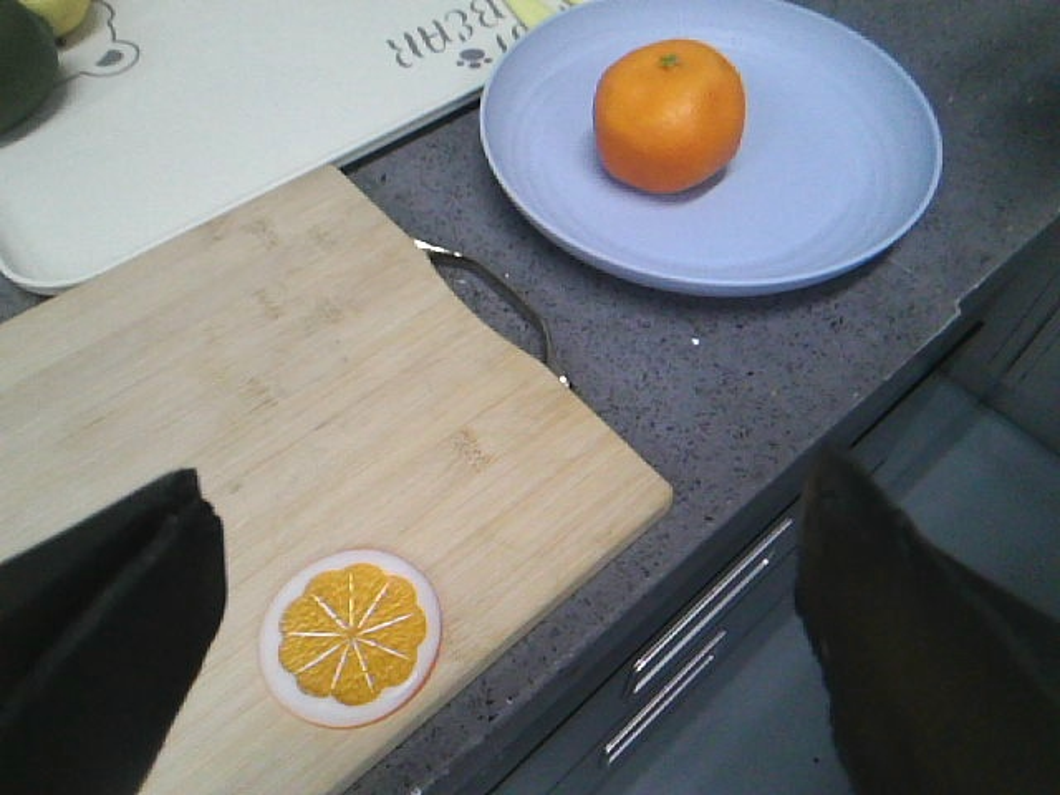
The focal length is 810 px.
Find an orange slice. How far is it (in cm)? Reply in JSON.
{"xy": [351, 630], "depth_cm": 26.6}
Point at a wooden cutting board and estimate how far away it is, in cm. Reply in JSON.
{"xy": [285, 351], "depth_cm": 33.8}
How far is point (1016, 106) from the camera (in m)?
0.466
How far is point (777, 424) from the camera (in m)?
0.336
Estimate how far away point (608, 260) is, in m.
0.352
